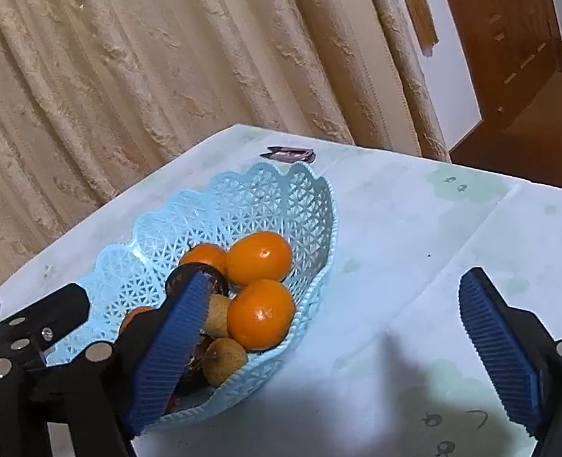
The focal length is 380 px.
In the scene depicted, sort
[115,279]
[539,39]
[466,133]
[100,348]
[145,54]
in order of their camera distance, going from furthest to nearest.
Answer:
[539,39] > [466,133] > [145,54] > [115,279] > [100,348]

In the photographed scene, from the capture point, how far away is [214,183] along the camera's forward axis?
11.88 inches

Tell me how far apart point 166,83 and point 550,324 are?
0.81m

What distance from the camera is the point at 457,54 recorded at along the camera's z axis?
3.933 ft

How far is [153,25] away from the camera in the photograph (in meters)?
0.70

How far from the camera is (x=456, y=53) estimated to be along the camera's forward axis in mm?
1193

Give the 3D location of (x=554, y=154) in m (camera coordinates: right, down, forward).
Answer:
(1.107, -0.272, 1.241)

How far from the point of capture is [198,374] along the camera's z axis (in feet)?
0.65

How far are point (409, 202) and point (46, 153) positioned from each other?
0.76 meters

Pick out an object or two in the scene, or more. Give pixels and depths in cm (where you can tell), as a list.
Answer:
- light blue lattice basket (236, 202): 29.6 cm
- small pink clipper (289, 155)

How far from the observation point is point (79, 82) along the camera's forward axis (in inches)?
26.90

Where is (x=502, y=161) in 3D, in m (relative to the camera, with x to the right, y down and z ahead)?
(0.917, -0.258, 1.372)

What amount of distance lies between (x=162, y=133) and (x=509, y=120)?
1.51 meters

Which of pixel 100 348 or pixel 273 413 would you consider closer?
pixel 100 348

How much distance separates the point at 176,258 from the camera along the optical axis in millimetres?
303

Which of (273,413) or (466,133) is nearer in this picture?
(273,413)

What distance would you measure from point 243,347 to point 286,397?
0.03 metres

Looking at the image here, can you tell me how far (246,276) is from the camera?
0.765ft
